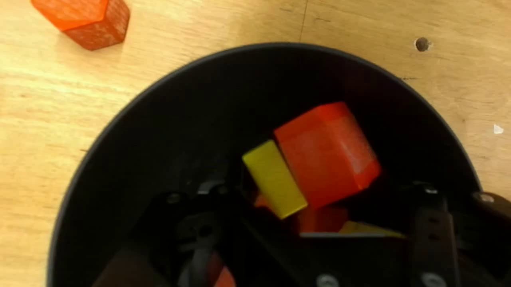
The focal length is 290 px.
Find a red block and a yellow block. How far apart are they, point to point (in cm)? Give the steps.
Red block: pixel (325, 159), depth: about 12.8 cm
Yellow block: pixel (275, 179), depth: about 14.2 cm
Offset in the image plane: about 2.3 cm
Depth offset = 14.2 - 12.8 = 1.4 cm
Total distance = sqrt(offset in the image plane^2 + depth offset^2) = sqrt(2.3^2 + 1.4^2) = 2.7 cm
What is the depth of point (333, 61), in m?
0.114
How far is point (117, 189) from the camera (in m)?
0.127
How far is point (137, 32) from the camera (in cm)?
17.3
